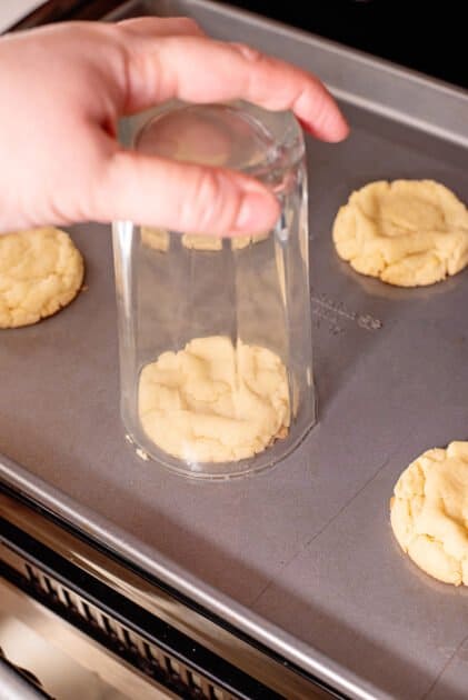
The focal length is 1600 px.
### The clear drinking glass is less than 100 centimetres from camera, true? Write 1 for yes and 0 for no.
1

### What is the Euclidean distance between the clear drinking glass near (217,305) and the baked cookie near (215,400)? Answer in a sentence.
They're about 4.1 centimetres apart.

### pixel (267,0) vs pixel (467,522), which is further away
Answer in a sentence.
Pixel (267,0) is deeper.

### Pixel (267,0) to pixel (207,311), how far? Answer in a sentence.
They're about 23.1 centimetres apart.

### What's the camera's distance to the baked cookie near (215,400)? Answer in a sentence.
I'd estimate 64.8 centimetres.

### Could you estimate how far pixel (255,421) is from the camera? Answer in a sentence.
It's 64.1 centimetres away.

